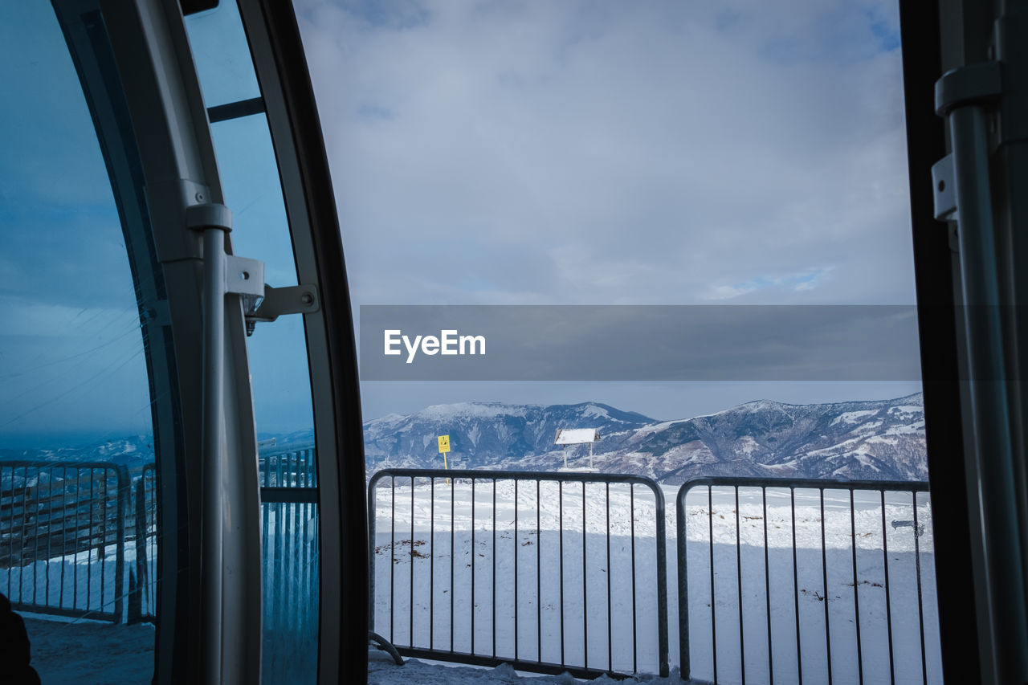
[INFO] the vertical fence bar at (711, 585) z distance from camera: 3.6 m
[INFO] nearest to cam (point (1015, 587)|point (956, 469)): point (1015, 587)
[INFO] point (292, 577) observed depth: 2.0 m
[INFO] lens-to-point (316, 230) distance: 2.0 m
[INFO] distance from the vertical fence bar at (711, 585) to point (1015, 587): 2.7 m
